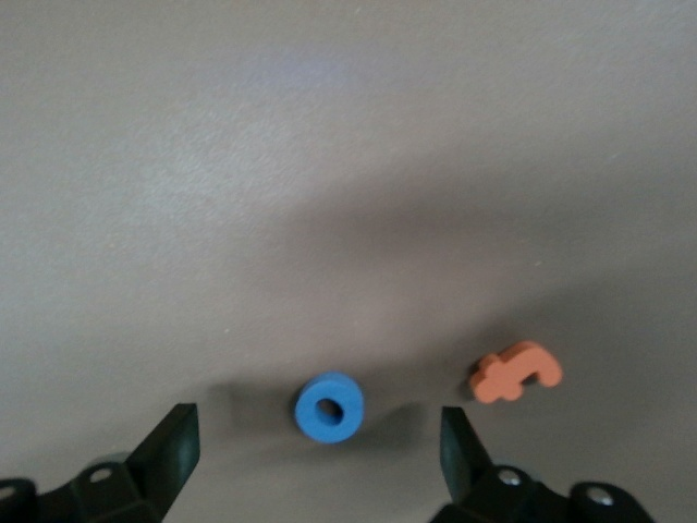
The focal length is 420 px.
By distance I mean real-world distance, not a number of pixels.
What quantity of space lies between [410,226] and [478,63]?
0.060m

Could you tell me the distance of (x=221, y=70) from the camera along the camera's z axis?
146 millimetres

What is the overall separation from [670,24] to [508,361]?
0.125 metres

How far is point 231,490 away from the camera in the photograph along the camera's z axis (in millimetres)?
171

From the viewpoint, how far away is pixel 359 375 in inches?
6.36

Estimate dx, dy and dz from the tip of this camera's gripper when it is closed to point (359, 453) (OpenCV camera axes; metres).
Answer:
(0.014, 0.016, 0.003)

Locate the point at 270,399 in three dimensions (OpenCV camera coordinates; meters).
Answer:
(-0.031, 0.053, 0.164)

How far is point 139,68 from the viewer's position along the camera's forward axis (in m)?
0.147

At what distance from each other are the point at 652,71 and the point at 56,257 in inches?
8.82

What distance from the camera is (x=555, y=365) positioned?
0.495ft

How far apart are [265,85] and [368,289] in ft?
0.266

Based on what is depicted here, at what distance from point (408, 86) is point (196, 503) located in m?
0.183

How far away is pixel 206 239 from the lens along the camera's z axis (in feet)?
0.510

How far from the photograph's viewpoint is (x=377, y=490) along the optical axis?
0.554 ft

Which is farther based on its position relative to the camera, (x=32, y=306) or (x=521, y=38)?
(x=32, y=306)

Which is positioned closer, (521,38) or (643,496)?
(521,38)

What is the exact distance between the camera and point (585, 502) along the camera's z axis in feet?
0.309

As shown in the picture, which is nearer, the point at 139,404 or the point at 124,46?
the point at 124,46

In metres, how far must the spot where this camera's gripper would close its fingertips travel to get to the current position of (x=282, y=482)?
0.034

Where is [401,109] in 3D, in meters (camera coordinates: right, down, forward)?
(0.017, -0.053, 0.146)

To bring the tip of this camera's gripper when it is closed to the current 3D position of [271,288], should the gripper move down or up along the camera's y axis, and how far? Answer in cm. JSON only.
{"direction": "up", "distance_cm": 5.0}

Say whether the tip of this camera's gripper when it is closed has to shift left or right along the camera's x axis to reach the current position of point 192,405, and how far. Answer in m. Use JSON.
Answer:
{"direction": "left", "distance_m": 0.044}

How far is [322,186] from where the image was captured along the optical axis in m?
0.151

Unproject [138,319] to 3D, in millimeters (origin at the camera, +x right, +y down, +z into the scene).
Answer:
(-82, 22, 161)

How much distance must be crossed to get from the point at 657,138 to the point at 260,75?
139mm
